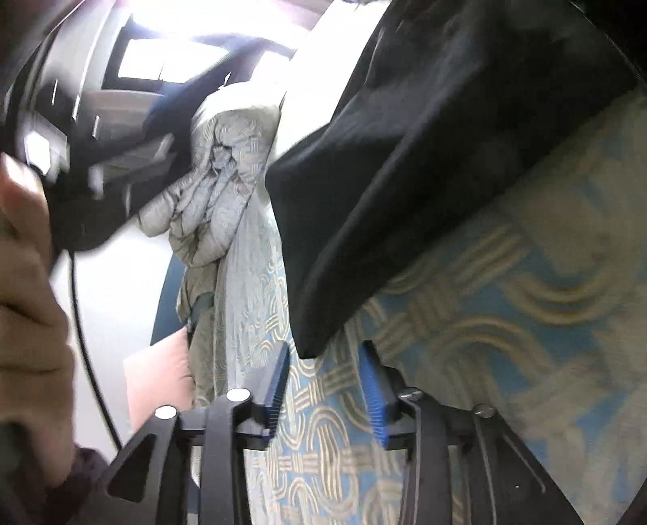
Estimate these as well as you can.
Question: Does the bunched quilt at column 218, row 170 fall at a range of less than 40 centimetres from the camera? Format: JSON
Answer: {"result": false}

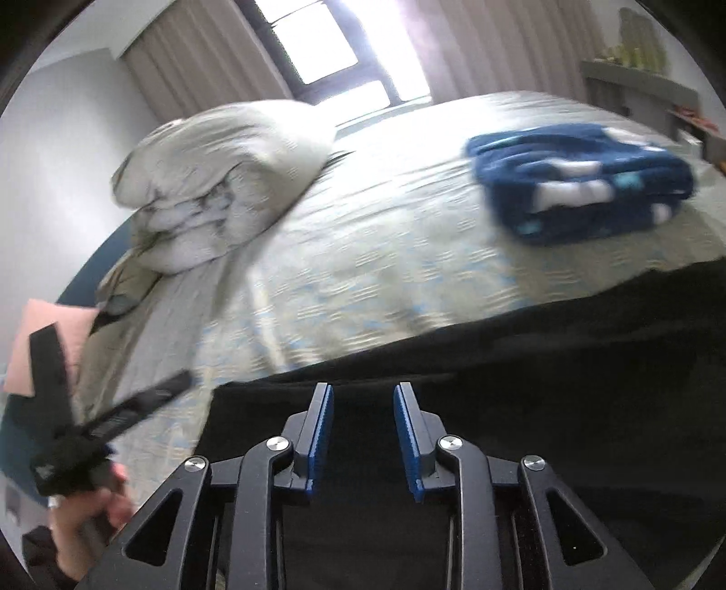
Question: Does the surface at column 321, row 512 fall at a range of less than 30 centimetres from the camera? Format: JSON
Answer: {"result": true}

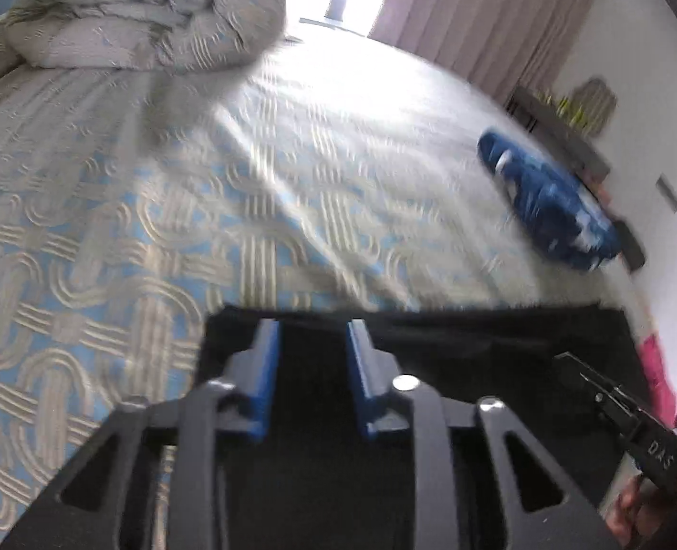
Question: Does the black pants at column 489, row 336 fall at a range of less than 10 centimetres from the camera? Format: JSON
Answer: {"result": false}

